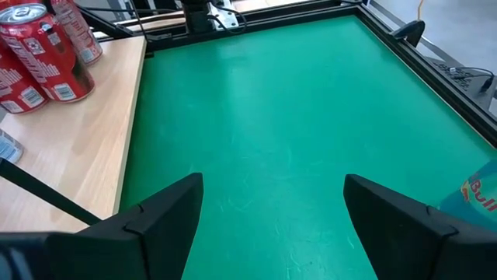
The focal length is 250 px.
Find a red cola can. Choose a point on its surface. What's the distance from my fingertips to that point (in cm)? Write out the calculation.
Where the fingertips would meet: pixel (276, 184), depth ≈ 10.9 cm
Red cola can: pixel (32, 30), depth ≈ 30.1 cm
Ahead = object depth - fingertip depth = 30.1 - 10.9 = 19.2 cm
Right of the fingertips ≈ -27.5 cm
Down from the fingertips ≈ -15.2 cm
Straight-line distance = sqrt(ahead^2 + right^2 + down^2) = sqrt(19.2^2 + (-27.5)^2 + (-15.2)^2) = 36.8 cm
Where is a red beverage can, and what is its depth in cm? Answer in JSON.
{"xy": [23, 97], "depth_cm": 35.2}
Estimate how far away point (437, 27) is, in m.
2.147
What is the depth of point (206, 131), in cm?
39.7
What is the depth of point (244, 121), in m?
0.404
